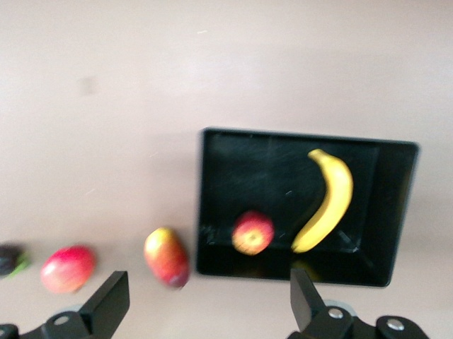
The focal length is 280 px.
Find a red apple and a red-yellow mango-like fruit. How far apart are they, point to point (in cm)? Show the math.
Red apple: at (68, 268), depth: about 47.8 cm
Red-yellow mango-like fruit: at (165, 256), depth: about 49.0 cm
Gap in the image plane: about 17.1 cm
Depth gap = 49.0 - 47.8 = 1.2 cm
Total distance = sqrt(gap in the image plane^2 + depth gap^2) = sqrt(17.1^2 + 1.2^2) = 17.1 cm
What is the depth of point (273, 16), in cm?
44.4
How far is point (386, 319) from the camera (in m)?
0.100
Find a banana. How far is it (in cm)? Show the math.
Location: (335, 171)
Opposite edges: (317, 244), (333, 156)
Span in the image = sqrt((333 - 317)^2 + (244 - 156)^2) = 89 px
Actual span: about 16.0 cm
Distance = focal length * actual span / span in the image = 280 * 16.0 / 89 = 50.3 cm
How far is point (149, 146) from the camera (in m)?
0.495
